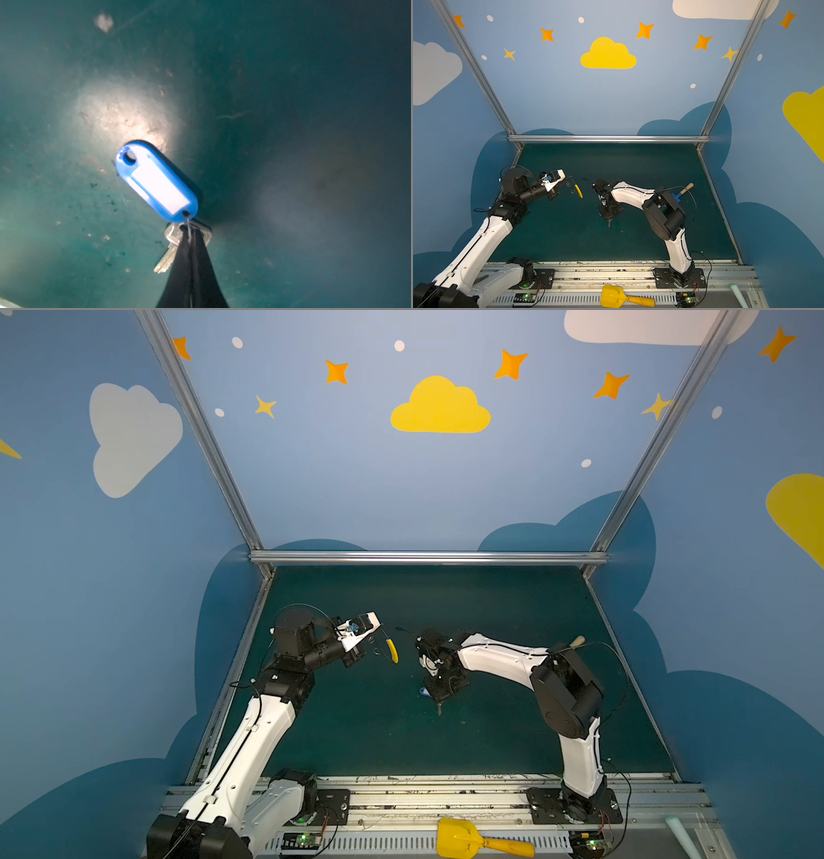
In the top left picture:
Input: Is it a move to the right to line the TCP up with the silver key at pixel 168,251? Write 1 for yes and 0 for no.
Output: 0
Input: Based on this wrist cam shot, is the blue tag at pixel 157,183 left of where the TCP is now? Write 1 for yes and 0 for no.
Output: 1
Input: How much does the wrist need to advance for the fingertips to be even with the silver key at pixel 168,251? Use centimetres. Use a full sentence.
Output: Along where the gripper points, the separation between its tips and the silver key at pixel 168,251 is 0.6 centimeters.
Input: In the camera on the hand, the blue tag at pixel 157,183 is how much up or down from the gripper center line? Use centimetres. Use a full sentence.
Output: The up/down move of the end effector in its own frame that lines it up with the blue tag at pixel 157,183 is 3.2 centimeters up.
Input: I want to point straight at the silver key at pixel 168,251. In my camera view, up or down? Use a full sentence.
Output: In the camera picture, the vertical way to aim at the silver key at pixel 168,251 is down.
